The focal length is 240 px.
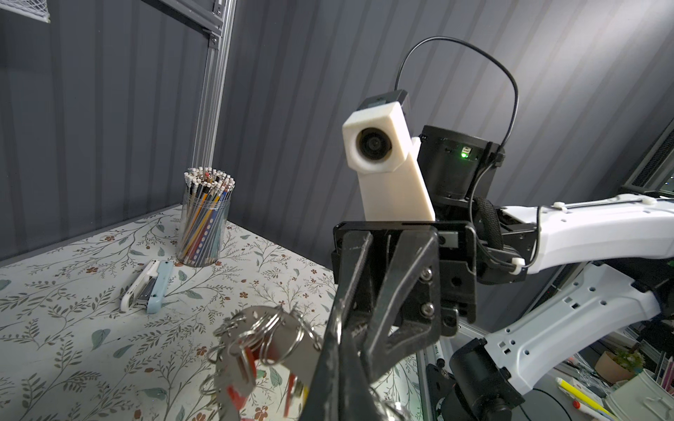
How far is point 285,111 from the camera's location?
627mm

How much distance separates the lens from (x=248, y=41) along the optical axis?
60.3cm

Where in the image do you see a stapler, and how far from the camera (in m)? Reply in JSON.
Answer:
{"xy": [150, 288], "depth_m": 0.398}

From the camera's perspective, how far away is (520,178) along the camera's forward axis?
55.3 cm

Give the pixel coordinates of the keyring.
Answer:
(277, 342)

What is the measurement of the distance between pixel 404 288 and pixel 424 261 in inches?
0.91

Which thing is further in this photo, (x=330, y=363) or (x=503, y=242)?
(x=503, y=242)

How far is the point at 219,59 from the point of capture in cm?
60.9

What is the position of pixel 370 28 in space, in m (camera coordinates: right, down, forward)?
(0.076, -0.387, 0.537)

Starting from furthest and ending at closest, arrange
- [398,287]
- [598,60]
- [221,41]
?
[221,41], [598,60], [398,287]

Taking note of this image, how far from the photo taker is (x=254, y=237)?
668 mm

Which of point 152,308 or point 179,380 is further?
point 152,308

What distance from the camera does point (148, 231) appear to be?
543mm

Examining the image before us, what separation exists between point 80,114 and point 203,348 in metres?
0.434

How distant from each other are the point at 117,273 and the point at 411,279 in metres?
0.533

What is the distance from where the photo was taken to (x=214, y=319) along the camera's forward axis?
0.417 meters

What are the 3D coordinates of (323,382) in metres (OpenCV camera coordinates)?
(-0.004, 0.047, 0.068)

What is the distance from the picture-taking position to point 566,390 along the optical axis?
22.55 inches

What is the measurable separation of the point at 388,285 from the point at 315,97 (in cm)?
57.3
